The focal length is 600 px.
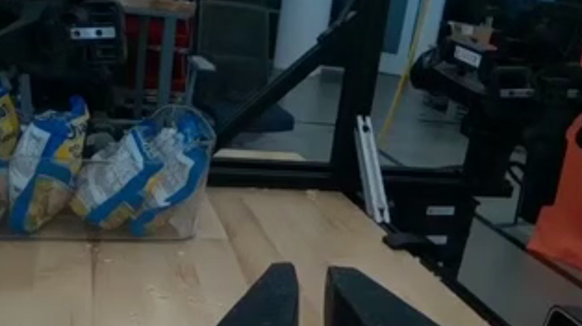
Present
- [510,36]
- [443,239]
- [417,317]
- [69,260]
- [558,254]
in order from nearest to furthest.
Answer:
1. [417,317]
2. [69,260]
3. [510,36]
4. [443,239]
5. [558,254]

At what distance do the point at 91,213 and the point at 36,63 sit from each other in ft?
0.479

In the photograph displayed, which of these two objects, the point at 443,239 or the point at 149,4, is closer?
the point at 443,239

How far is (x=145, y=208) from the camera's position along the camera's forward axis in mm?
578

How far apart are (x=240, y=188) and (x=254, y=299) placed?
2.315ft

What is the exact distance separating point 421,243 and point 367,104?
0.223m

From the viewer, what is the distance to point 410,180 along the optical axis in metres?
0.878

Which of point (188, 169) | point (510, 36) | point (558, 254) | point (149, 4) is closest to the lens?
point (188, 169)

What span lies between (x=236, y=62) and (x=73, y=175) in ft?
10.033

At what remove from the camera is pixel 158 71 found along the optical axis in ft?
10.491

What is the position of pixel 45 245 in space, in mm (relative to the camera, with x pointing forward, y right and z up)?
(546, -229, -77)

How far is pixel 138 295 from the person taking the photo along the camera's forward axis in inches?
19.15

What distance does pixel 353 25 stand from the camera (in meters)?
0.791

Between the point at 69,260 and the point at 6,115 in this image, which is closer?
the point at 69,260

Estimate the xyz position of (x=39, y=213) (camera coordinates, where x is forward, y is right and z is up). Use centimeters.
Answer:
(55.2, -23.7, -4.8)

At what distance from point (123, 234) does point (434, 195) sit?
1.582 feet

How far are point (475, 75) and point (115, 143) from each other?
1.518 feet

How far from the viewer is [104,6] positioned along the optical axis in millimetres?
541

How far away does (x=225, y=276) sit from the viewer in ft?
1.783

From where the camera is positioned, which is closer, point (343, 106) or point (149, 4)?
point (343, 106)

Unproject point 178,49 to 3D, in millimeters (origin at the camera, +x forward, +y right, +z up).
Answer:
(3542, -664, 667)

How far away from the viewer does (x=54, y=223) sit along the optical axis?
58.4cm

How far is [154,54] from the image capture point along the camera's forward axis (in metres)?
3.285
